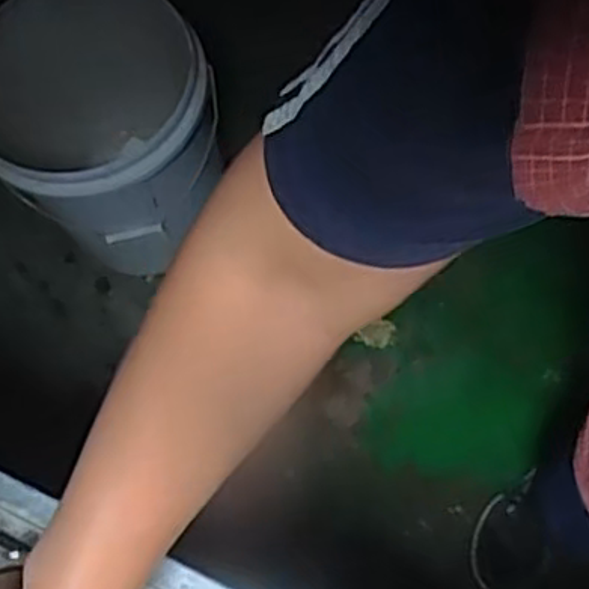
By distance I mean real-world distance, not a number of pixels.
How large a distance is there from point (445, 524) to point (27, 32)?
885 mm

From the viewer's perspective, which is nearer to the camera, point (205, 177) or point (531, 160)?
point (531, 160)

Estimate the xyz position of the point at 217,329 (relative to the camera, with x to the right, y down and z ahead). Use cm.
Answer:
(-3.0, 1.4, 37.5)

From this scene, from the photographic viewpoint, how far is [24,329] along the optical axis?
58.14 inches

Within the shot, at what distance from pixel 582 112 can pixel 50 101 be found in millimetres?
1280

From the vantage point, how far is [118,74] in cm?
142.9

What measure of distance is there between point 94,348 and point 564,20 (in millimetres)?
1348

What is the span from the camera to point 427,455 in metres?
1.349

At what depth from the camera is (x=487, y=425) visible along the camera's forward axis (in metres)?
1.351

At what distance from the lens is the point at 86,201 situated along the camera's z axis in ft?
4.039

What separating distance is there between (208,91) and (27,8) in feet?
0.873

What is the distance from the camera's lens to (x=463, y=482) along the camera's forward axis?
1.372 meters

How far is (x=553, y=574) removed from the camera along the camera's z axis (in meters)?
1.268

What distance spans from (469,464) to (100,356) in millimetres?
606

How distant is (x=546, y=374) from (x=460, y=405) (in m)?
0.136

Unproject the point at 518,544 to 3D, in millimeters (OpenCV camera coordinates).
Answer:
(316, 350, 1282)

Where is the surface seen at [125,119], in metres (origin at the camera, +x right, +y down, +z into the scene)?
(-0.269, -0.281, 1.512)

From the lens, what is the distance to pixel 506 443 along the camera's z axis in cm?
137.2

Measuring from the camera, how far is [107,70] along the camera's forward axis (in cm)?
140.9
